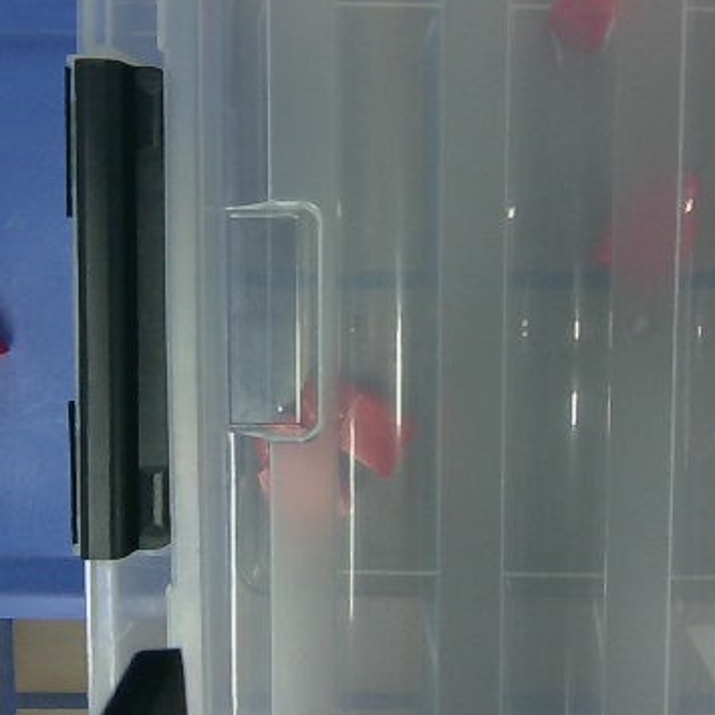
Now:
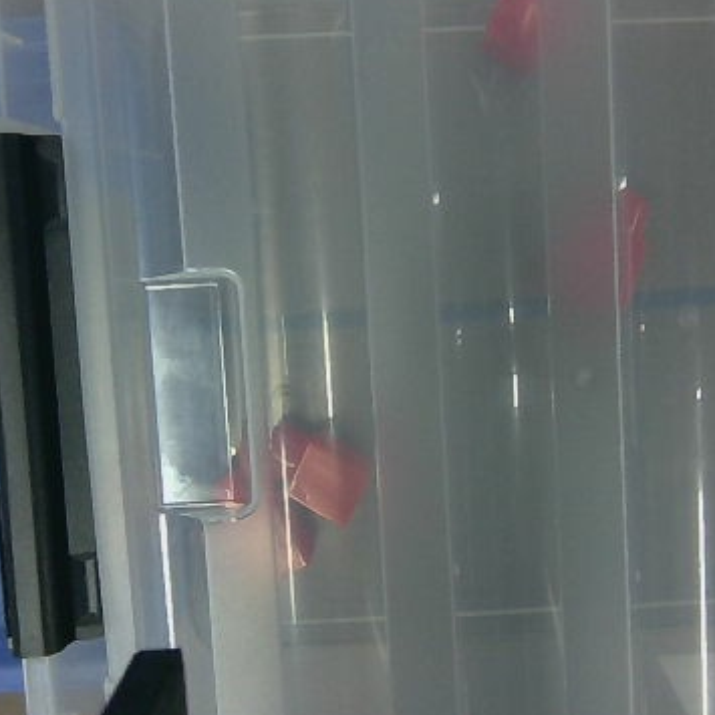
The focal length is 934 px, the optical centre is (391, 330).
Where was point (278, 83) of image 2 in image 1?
[369, 43]
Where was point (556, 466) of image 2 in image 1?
[605, 430]
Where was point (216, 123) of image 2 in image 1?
[307, 77]
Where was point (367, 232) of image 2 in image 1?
[442, 192]
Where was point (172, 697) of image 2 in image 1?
on the gripper
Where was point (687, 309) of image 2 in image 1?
out of view
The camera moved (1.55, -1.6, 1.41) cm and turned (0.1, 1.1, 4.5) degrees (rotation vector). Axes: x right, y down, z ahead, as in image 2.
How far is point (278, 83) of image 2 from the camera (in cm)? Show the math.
In image 1: (369, 43)
Lens distortion: small
Corrected for the turn = (369, 43) rotated by (-0.1, -1.1, -4.5) degrees = (329, 48)
Shift in x = 329 - 278 = 51 px
Pixels from centre = 329 - 391 = -62 px
Depth = (focal length · move right - pixels from centre · move ahead) / shift = (934 · 1.55 - (-62) · 1.41) / 51 = (1447.7 - (-87.42)) / 51 = 1535.12 / 51 = 30.1 cm
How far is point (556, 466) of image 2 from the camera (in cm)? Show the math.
In image 1: (605, 430)
Lens distortion: small
Corrected for the turn = (605, 430) rotated by (-0.1, -1.1, -4.5) degrees = (593, 415)
Shift in y = 415 - 466 = -51 px
Pixels from centre = 415 - 330 = 85 px
Depth = (focal length · move down - pixels from centre · move ahead) / shift = (934 · (-1.6) - 85 · 1.41) / (-51) = (-1494.4 - 119.85) / (-51) = -1614.25 / (-51) = 31.7 cm
